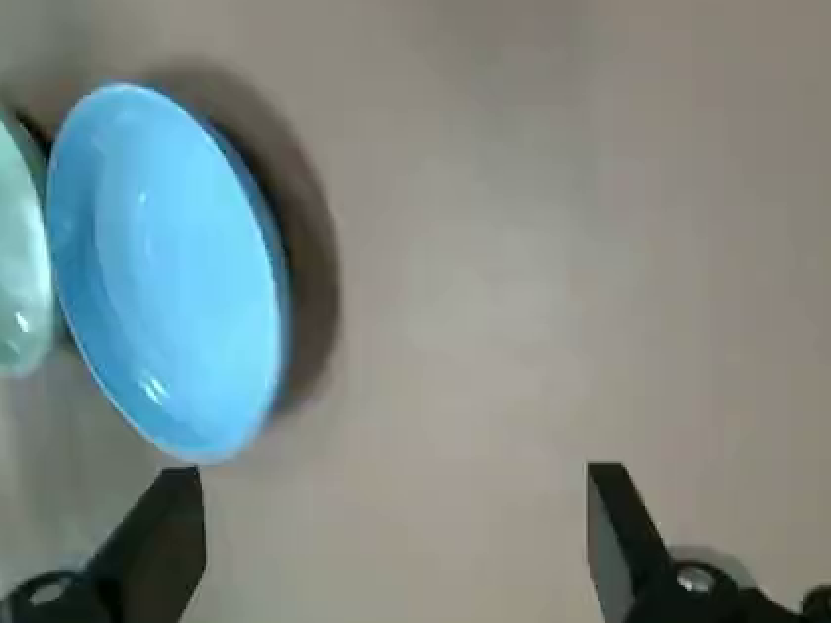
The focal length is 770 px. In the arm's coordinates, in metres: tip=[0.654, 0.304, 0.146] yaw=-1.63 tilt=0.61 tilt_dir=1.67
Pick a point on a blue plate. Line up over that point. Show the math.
Blue plate: pixel (169, 260)
Where the gripper would land: (644, 295)
Offset right in the image ~ -0.255 m
Offset up in the image ~ -0.023 m (measured in the arm's xy plane; from this camera angle, the point appears above the landing spot)
Image right, in the arm's axes = (cos(yaw), sin(yaw)) = (cos(-1.63), sin(-1.63)) = (-0.059, -0.998)
Image up, in the arm's axes = (-sin(yaw), cos(yaw)) = (0.998, -0.059)
Move = offset right * image right + offset up * image up = -0.255 * (-0.059, -0.998) + (-0.023) * (0.998, -0.059) = (-0.008, 0.256) m
Goal = tip + move = (0.654, 0.304) + (-0.008, 0.256) = (0.646, 0.560) m
Distance to move = sqrt((-0.008)**2 + 0.256**2) = 0.256 m
Lined up already (within 0.02 m)? 0.256 >= 0.02, so no
